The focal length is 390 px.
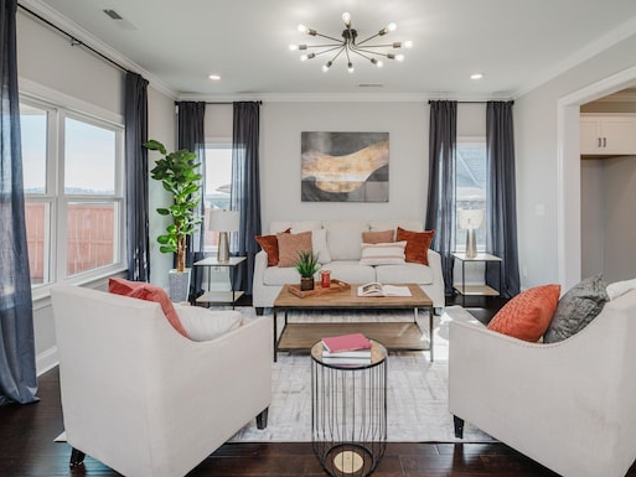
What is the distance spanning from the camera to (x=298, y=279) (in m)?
4.34

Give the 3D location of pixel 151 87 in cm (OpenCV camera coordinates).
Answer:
(-200, -183, 482)

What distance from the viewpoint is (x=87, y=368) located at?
1.70m

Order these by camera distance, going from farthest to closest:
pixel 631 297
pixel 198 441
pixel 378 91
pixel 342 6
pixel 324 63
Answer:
1. pixel 378 91
2. pixel 324 63
3. pixel 342 6
4. pixel 198 441
5. pixel 631 297

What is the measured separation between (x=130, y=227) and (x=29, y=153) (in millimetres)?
1208

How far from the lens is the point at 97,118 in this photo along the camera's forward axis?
376 cm

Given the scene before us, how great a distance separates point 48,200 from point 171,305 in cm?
216

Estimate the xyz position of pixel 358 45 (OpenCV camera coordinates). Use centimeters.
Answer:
(39, -183, 364)

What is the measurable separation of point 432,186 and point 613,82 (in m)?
2.30

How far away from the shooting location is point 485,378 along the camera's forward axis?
70.9 inches

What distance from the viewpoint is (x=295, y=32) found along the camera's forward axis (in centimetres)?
345

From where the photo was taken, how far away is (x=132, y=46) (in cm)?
383

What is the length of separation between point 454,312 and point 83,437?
12.0 ft

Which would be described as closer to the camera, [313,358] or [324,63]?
[313,358]

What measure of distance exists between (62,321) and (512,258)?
5110mm

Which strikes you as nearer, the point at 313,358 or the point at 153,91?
the point at 313,358

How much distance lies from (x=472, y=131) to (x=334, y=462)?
4.81 m

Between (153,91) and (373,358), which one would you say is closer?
(373,358)

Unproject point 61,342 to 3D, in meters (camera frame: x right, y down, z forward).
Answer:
(-1.13, 0.46, 1.79)

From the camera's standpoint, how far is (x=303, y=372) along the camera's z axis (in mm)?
2899

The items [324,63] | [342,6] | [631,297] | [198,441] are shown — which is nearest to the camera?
[631,297]

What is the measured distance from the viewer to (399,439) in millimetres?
2041

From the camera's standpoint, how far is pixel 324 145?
5.42 meters
